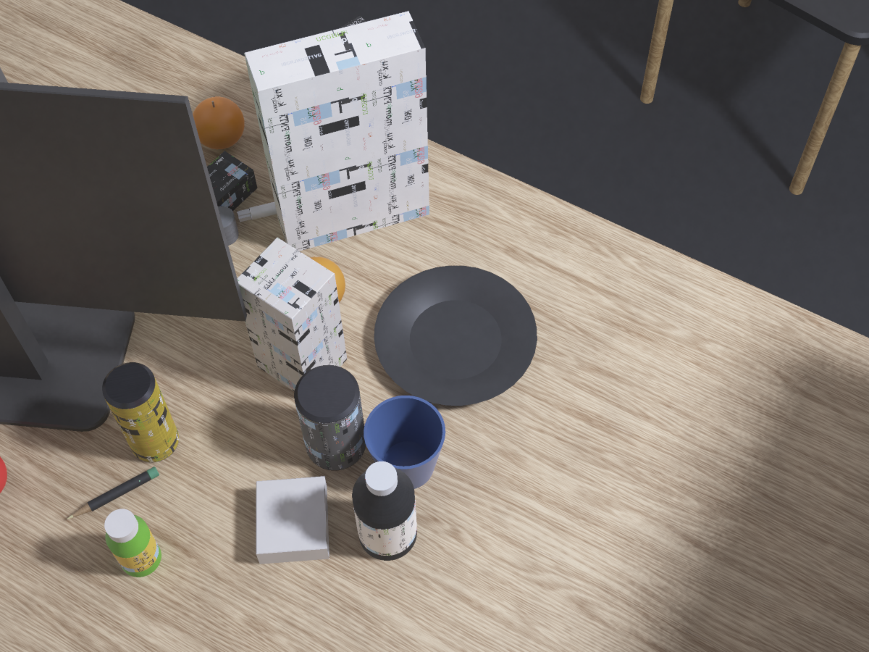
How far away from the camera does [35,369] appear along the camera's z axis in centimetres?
135.2

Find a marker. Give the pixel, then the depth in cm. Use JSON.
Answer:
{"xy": [117, 492], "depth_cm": 130.2}

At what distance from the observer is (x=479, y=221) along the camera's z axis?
1.491m

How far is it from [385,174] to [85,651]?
0.603 m

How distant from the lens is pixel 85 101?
0.991 m

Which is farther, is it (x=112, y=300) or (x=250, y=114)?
(x=250, y=114)

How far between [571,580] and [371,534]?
21.4 centimetres

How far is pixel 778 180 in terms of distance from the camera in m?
2.556

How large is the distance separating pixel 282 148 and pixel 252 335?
0.203 m

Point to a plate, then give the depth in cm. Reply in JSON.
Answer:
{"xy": [455, 335], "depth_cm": 140.4}

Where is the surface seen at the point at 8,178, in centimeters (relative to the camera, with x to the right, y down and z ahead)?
(-37.9, -13.1, 109.4)

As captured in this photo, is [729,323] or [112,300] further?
[729,323]

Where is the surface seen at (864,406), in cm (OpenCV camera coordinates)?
(47.4, 8.9, 135.5)

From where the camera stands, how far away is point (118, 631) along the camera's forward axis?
1.235 m

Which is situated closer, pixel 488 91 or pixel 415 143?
pixel 415 143

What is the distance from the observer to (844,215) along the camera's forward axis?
8.230 feet

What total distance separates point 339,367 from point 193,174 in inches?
11.01

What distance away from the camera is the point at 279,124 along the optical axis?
1.274 m

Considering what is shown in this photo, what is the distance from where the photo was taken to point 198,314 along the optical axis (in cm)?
126.5
